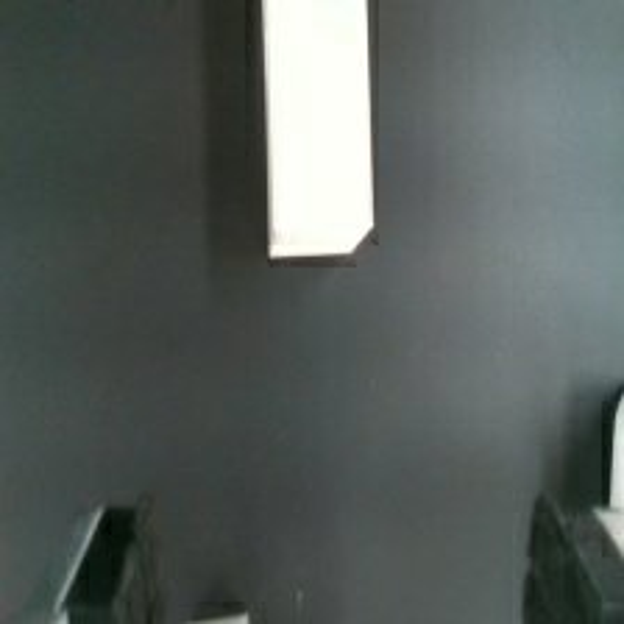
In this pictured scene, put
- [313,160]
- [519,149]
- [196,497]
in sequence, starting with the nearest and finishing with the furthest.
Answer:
[313,160], [196,497], [519,149]

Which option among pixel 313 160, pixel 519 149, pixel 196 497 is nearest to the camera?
pixel 313 160

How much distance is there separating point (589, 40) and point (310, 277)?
0.128m

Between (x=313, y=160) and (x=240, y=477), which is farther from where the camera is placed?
(x=240, y=477)

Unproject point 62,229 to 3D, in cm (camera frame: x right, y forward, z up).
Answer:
(-8.7, 15.2, 1.5)

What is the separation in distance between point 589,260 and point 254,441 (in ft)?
0.448

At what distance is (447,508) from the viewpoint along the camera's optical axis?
0.163m

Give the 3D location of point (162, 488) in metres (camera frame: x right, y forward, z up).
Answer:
(-0.053, 0.151, -0.035)

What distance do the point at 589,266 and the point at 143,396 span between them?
171 mm

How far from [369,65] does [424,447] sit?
84mm

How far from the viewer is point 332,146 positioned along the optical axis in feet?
0.437

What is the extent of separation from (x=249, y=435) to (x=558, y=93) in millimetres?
144

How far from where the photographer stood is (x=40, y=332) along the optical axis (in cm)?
14.9

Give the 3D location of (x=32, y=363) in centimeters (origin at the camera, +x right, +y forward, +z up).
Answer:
(-9.6, 14.8, -1.1)

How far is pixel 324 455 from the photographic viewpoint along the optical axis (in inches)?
6.25

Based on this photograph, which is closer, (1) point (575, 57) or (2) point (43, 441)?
(2) point (43, 441)

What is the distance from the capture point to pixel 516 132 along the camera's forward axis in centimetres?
17.4

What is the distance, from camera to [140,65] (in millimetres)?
158

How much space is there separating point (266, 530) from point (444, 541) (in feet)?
0.215

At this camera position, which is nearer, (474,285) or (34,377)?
(34,377)

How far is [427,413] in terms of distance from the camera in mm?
164

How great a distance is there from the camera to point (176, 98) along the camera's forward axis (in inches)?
6.25

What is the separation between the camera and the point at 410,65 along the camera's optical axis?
17.0cm
